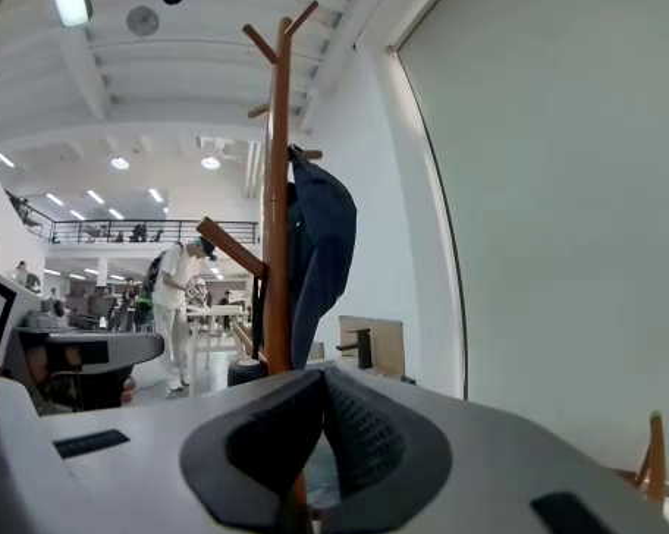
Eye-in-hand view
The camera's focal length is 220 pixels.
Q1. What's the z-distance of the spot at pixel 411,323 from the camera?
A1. 815 mm

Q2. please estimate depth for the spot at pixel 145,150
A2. 2380 mm

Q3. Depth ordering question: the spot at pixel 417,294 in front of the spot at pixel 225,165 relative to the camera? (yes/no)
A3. Yes

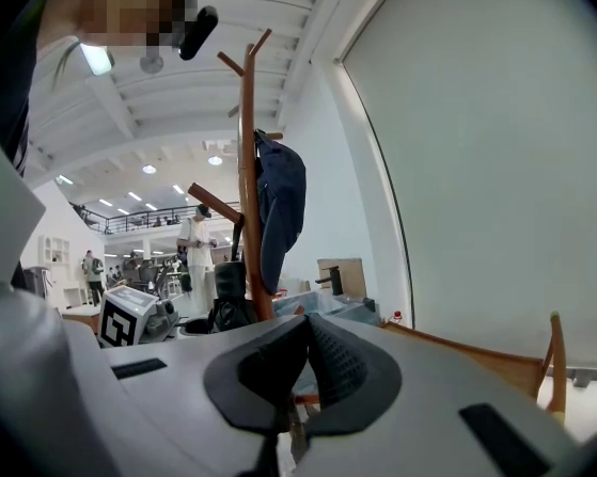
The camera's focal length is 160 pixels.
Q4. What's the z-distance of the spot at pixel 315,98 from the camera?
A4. 1126 mm

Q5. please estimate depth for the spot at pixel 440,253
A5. 616 mm

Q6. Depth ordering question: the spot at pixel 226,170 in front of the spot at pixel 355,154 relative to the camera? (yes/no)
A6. No

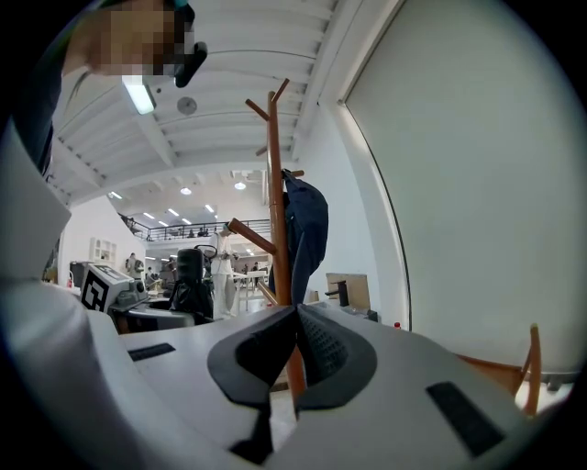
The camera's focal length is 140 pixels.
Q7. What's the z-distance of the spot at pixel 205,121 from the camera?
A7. 1469 mm

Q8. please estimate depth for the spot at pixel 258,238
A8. 236 mm

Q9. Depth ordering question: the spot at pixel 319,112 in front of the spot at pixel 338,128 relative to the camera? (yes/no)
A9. No

